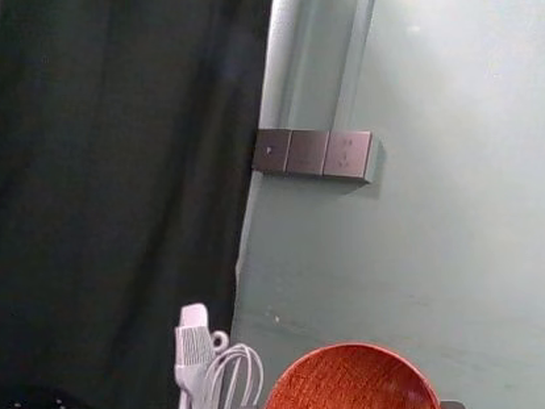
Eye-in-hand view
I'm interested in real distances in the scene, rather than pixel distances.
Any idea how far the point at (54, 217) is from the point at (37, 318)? 170mm
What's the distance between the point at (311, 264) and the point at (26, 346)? 509mm
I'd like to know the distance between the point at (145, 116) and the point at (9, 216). 282mm
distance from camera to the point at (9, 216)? 838mm
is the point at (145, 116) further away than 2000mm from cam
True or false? False
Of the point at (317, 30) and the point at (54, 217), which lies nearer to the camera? The point at (54, 217)
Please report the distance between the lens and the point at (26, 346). 870mm
